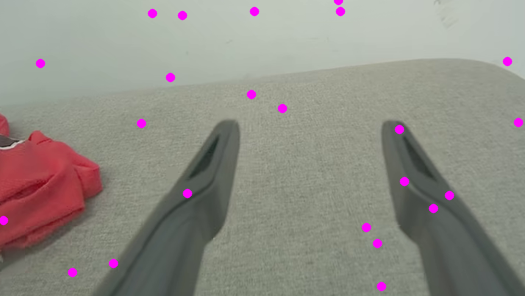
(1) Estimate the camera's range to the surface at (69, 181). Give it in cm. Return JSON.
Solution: {"estimate_cm": 24.7}
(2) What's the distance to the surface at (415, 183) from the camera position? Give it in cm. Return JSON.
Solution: {"estimate_cm": 7.9}
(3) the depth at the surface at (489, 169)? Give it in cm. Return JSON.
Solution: {"estimate_cm": 24.9}
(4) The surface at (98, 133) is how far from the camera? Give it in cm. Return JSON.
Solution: {"estimate_cm": 34.2}
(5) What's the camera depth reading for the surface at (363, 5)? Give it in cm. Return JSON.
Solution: {"estimate_cm": 55.3}
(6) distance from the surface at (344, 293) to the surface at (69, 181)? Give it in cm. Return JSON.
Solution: {"estimate_cm": 18.4}
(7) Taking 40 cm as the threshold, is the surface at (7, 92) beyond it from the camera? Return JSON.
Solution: {"estimate": true}
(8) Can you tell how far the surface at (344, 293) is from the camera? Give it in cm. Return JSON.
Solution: {"estimate_cm": 19.3}
